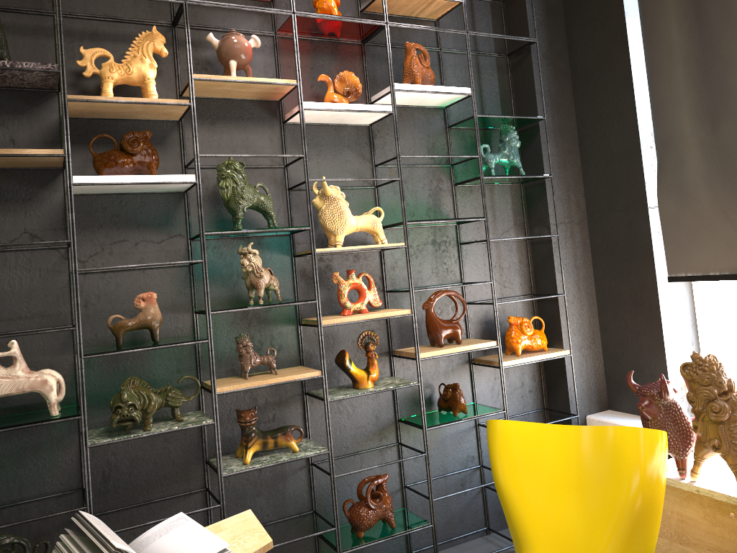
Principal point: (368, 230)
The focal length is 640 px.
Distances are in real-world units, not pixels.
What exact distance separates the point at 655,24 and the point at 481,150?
110 centimetres

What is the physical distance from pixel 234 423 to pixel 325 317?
2.09 feet

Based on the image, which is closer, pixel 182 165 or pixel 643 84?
pixel 182 165

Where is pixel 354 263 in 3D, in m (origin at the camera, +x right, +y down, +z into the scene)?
(-0.07, 0.17, 3.30)

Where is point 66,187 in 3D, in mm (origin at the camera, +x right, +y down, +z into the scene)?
(-1174, -166, 2475)

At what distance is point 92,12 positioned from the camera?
284cm

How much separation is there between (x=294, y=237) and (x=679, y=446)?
1.94 meters

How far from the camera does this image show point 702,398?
247cm

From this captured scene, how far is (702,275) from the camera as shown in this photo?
10.4 feet

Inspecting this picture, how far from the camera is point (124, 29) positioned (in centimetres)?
290

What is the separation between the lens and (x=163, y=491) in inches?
109

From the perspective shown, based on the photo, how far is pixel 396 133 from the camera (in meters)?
3.17

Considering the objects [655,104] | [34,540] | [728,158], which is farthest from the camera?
[655,104]

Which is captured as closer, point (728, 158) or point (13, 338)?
point (13, 338)

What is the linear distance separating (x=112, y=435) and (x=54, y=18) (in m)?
1.78

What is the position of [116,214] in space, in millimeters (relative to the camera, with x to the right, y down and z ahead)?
(-1108, -71, 2804)

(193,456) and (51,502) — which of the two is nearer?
(51,502)

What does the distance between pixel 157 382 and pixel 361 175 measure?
143cm

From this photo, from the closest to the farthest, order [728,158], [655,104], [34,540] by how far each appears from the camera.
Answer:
[34,540] → [728,158] → [655,104]

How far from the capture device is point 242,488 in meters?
2.93

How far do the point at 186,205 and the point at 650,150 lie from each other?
2475 millimetres

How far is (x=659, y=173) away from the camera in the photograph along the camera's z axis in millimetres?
3371

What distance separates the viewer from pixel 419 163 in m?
3.54
